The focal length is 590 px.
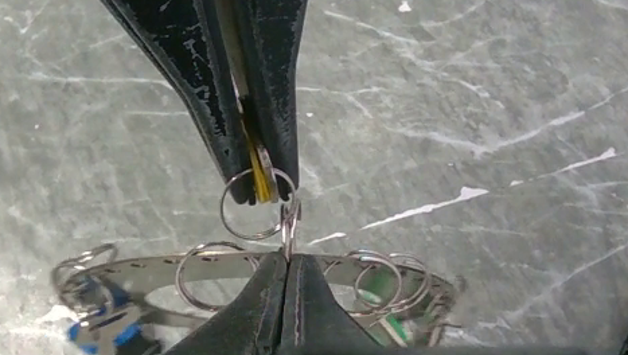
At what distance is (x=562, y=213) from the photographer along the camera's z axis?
434 millimetres

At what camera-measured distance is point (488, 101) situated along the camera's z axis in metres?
0.472

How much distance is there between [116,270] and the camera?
402 mm

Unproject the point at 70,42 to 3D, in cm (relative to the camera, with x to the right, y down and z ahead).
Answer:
(-20.0, -11.1, 48.0)

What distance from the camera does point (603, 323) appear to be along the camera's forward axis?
1.315 ft

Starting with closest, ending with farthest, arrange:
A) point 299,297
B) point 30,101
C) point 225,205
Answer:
point 299,297
point 225,205
point 30,101

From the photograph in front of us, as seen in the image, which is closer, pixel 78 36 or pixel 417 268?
pixel 417 268

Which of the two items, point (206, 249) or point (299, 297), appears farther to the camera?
point (206, 249)

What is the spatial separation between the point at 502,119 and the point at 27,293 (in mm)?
374

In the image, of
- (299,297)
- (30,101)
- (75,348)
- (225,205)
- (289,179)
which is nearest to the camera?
(299,297)

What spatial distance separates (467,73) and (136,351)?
33.1 cm

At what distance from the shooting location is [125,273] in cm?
40.2

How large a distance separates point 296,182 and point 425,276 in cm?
28.9

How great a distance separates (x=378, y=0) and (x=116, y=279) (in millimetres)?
314

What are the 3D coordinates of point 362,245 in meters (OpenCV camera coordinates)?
(0.035, 0.049, 0.417)

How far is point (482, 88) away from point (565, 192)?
0.350ft

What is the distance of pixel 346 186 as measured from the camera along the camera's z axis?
43.6 cm

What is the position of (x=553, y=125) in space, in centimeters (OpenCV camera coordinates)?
(19.1, -4.1, 46.5)

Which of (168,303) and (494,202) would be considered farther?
(494,202)

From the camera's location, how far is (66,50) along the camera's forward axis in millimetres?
477

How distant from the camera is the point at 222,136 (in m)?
0.123

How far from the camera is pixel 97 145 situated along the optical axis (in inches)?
17.41
